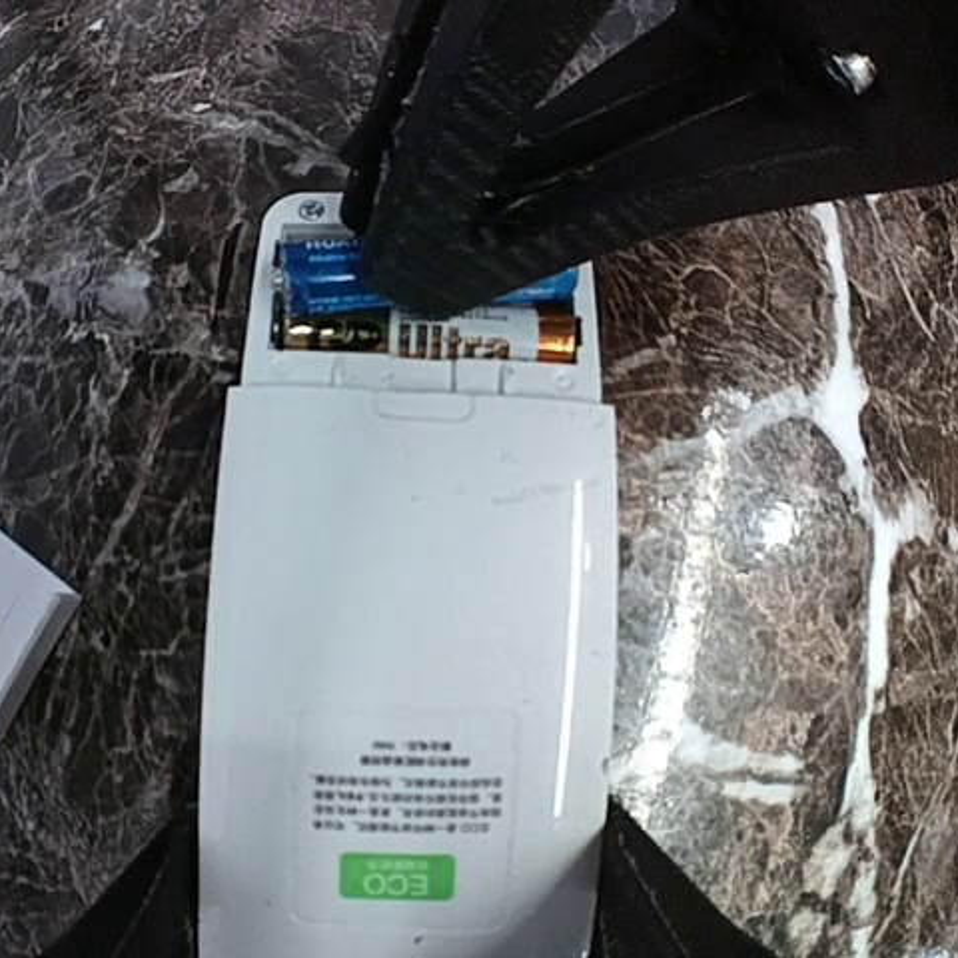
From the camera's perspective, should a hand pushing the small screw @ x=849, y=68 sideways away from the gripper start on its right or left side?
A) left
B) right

A

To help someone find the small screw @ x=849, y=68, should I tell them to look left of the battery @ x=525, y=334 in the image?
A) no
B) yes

A

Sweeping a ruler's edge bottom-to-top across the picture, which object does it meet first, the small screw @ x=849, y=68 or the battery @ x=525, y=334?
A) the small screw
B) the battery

B

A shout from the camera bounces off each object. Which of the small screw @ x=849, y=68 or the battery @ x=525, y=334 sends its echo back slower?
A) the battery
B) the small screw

A

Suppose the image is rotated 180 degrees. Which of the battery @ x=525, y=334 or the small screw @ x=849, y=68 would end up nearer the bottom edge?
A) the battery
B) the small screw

B

